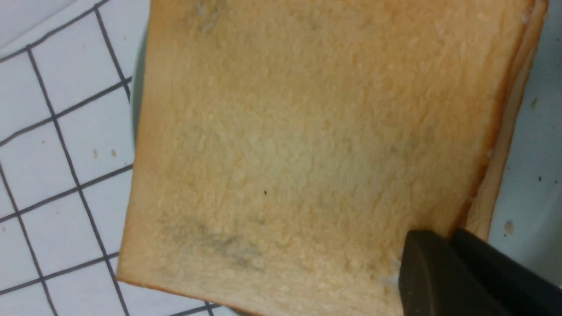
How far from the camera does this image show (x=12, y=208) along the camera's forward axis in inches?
9.19

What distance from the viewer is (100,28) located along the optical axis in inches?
8.05

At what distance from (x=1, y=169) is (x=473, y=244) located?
0.252 meters

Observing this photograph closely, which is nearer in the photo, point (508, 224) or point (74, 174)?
point (508, 224)

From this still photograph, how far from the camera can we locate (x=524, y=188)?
0.154 m

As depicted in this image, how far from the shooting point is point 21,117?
0.738ft

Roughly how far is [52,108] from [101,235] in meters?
0.075

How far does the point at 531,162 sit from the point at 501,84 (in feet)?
0.221

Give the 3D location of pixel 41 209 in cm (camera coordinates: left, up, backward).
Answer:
(13.8, -2.6, -22.7)

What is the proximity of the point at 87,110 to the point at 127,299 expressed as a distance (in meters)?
0.104

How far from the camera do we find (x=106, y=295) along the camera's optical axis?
219 millimetres

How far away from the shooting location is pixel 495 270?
0.307 feet

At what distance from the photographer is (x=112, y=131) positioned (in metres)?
0.209

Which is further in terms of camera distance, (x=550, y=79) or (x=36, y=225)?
(x=36, y=225)

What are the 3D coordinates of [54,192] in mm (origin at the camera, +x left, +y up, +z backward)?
(128, -16, -224)

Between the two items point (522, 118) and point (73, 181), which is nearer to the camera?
point (522, 118)

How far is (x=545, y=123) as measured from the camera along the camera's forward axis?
149mm

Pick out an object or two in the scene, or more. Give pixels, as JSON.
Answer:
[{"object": "top slice", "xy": [307, 153]}]
